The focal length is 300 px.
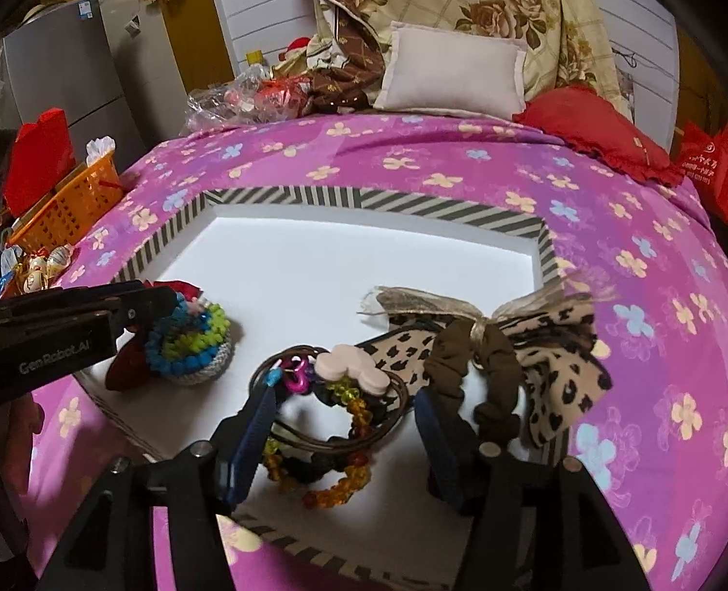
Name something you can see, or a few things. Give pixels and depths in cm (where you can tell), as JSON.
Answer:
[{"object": "orange basket", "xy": [73, 200]}, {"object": "leopard-print bow", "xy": [563, 370], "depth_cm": 10.2}, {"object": "amber bead bracelet", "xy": [341, 487]}, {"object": "brown scrunchie", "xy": [480, 361], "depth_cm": 12.6}]

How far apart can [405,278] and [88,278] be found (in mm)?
410

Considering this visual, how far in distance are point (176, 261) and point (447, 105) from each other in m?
0.718

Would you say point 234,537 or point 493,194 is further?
point 493,194

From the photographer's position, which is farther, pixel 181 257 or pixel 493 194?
pixel 493 194

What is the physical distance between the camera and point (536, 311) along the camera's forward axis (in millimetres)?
121

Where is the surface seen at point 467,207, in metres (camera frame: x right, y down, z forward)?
(0.077, -0.065, 0.204)

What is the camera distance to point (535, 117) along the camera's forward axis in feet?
1.619

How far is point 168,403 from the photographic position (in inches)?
5.91

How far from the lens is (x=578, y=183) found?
0.994ft

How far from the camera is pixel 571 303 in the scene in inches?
4.25

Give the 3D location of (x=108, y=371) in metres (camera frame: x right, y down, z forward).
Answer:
(-0.182, 0.051, 0.149)

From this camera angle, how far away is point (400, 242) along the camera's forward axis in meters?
0.229

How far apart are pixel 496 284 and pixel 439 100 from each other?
2.207 feet

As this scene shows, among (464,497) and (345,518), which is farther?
(345,518)

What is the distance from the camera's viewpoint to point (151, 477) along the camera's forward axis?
0.056m

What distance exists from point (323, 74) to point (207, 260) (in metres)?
0.770

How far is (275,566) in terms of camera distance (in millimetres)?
89
